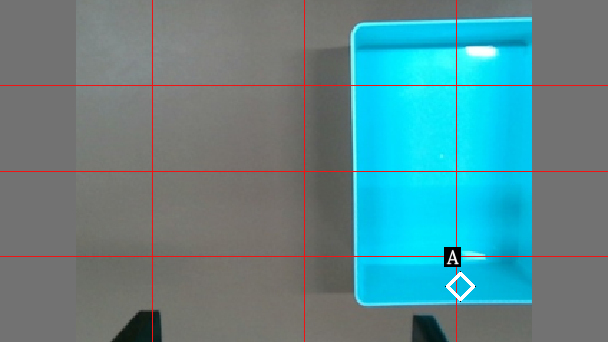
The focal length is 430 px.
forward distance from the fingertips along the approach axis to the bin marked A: 14.0 inches
